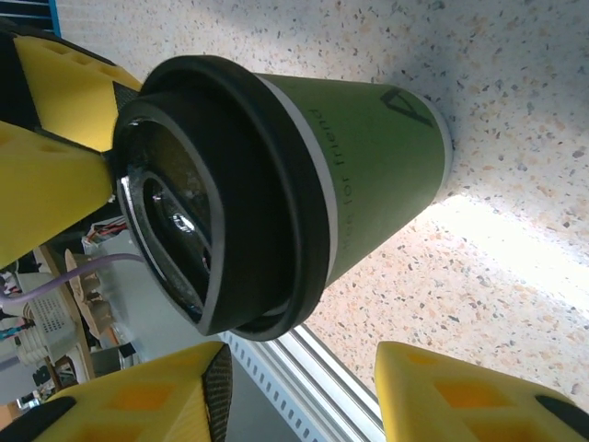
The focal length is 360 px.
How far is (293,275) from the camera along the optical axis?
9.3cm

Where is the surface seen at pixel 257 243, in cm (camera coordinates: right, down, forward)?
(-0.9, 0.4, 8.4)

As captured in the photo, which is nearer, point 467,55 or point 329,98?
point 329,98

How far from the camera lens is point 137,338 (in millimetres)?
744

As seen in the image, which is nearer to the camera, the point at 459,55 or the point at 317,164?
the point at 317,164

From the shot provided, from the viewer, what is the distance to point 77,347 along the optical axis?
4.705ft

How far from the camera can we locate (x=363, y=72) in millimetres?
182

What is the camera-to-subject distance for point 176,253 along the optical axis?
11.3 cm

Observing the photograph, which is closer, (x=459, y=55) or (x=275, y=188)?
(x=275, y=188)

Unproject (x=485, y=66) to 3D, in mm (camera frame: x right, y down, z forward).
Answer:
(75, -63, 142)

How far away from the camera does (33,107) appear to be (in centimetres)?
16.2

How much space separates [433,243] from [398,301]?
0.046 m

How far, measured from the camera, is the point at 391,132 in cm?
11.9

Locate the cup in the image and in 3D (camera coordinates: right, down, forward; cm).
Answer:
(368,157), at (2.1, -2.0, 10.5)

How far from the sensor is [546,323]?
0.153 meters

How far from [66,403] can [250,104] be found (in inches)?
2.71

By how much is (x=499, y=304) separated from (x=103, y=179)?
0.562ft

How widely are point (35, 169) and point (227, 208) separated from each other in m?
0.058
